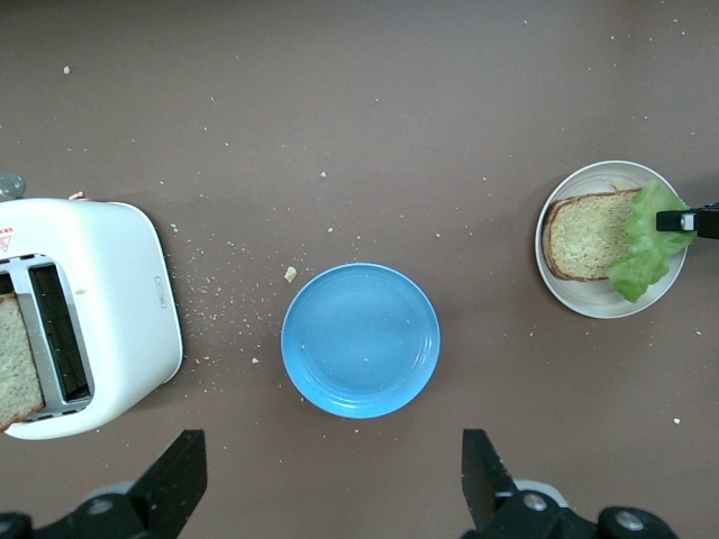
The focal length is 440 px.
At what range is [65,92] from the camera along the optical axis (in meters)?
0.520

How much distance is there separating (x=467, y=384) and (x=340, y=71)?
0.431m

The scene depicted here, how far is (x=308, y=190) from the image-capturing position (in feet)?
1.785

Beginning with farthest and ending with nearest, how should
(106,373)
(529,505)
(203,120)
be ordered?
(203,120)
(106,373)
(529,505)

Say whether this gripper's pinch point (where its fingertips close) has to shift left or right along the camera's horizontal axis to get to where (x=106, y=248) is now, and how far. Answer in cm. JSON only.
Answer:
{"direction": "left", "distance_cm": 23.5}

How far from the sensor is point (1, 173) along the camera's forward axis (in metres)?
0.525

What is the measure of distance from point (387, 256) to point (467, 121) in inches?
7.75

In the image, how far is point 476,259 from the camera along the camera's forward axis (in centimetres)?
56.1

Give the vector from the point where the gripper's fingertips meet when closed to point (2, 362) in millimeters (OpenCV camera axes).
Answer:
(-294, 12, 200)

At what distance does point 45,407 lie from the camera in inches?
15.71

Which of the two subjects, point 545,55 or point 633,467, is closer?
point 545,55

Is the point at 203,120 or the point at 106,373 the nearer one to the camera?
the point at 106,373

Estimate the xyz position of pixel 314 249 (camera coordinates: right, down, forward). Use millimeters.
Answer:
(-62, -31, 552)

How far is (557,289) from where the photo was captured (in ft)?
1.816

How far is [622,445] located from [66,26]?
2.916 ft

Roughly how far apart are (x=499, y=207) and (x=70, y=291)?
0.478 meters

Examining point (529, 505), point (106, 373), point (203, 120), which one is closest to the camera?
point (529, 505)

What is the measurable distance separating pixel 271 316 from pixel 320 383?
0.107 metres

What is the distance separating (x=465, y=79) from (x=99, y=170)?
466 mm

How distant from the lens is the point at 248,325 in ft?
1.829

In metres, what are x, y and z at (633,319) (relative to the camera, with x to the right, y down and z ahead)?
(0.360, 0.060, 0.576)

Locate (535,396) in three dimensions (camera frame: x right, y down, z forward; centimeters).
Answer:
(23.1, 16.5, 58.2)

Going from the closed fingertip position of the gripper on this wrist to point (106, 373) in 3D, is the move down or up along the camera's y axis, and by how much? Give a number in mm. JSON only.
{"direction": "down", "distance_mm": 28}

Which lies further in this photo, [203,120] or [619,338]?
[619,338]

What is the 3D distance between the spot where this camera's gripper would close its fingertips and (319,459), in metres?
0.457

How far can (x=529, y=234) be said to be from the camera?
0.560m

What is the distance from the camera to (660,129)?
553 millimetres
